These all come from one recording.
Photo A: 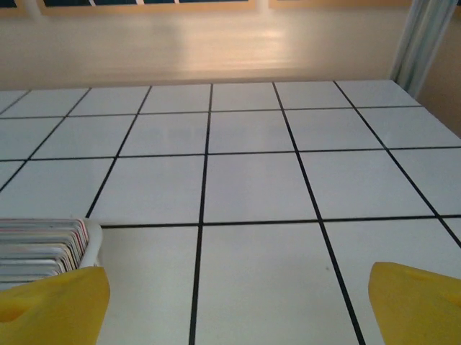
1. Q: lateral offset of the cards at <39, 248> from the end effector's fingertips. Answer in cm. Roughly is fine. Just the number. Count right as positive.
-11
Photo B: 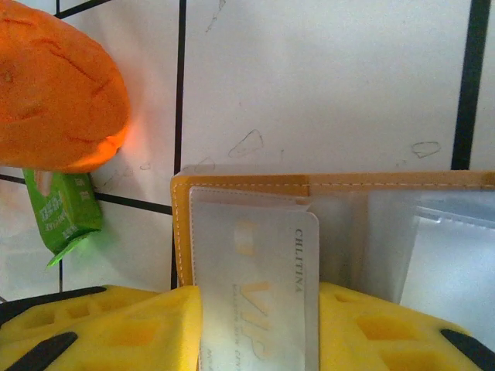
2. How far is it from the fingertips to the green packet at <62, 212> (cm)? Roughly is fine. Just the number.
12
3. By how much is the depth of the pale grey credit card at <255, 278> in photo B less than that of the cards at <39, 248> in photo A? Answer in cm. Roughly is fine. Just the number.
6
